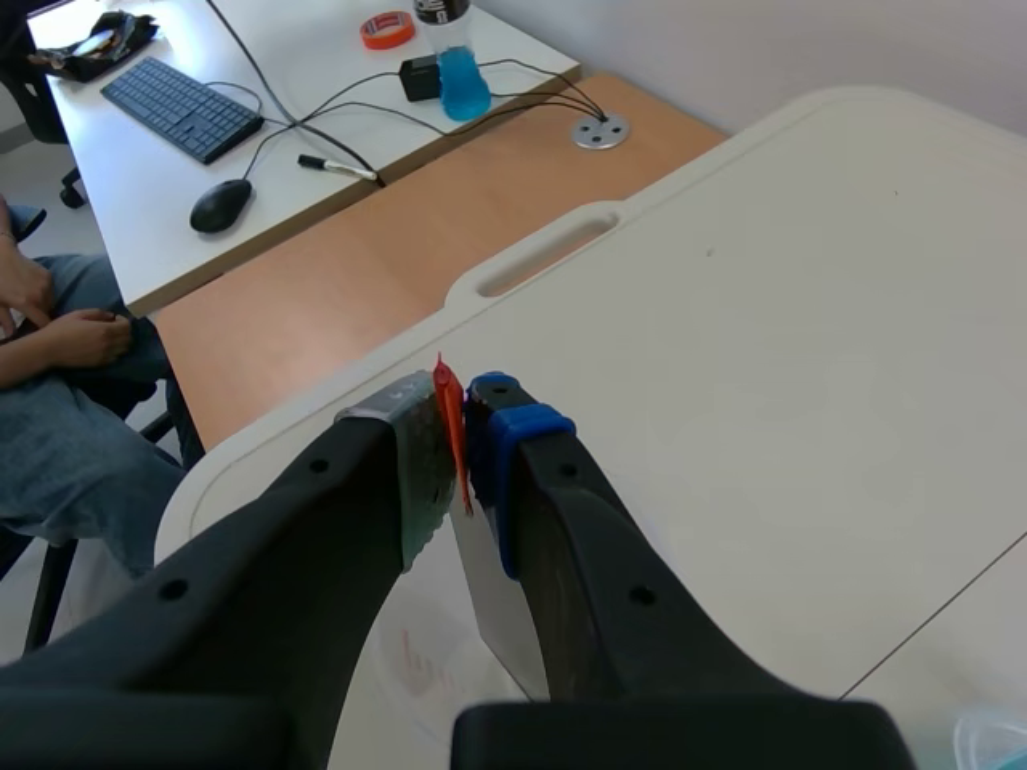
In the frame, which way do you look from the bottle seen at (469, 87) to find the mouse seen at (219, 207): down or up? Answer: down
I'm curious, is the mouse seen at (219, 207) narrower than 110mm? Answer: yes
Moving the keyboard seen at (198, 119) horizontally to reach the metal plate seen at (594, 135): right or left? Answer: right
